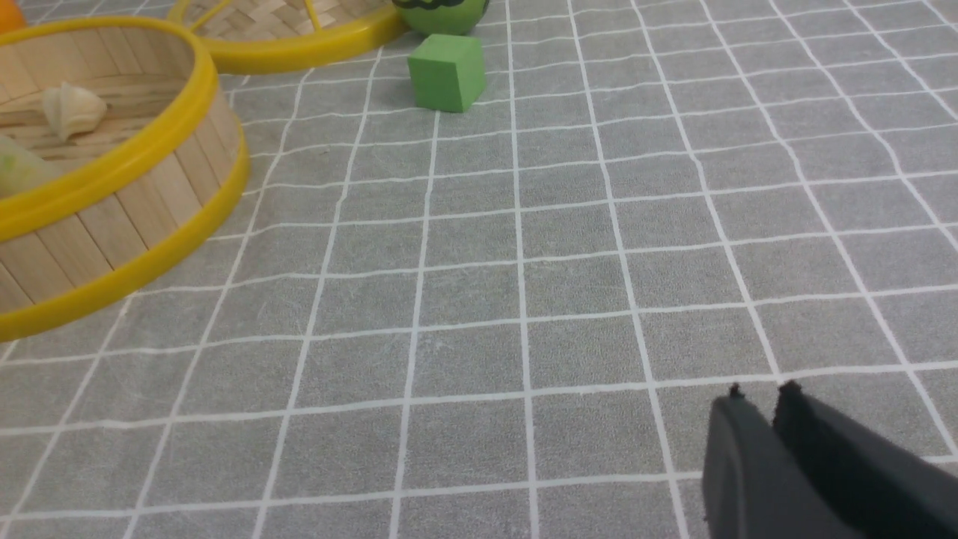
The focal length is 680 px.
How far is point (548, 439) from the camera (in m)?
0.259
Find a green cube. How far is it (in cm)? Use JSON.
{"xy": [447, 66], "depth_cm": 42.6}
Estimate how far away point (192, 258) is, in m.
0.364
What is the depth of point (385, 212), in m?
0.374
